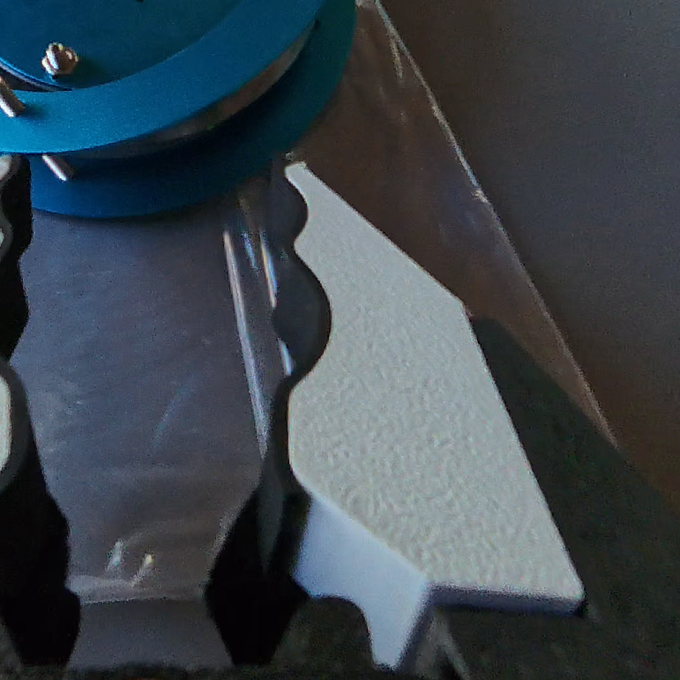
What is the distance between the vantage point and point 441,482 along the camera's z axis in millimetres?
79

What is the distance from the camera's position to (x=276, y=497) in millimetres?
79

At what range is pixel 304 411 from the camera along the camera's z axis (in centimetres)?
8.2

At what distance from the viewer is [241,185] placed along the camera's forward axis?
0.539 ft

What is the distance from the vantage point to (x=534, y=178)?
0.578ft

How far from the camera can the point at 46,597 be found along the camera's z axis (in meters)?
0.139

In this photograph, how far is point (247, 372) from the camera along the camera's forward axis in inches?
6.11
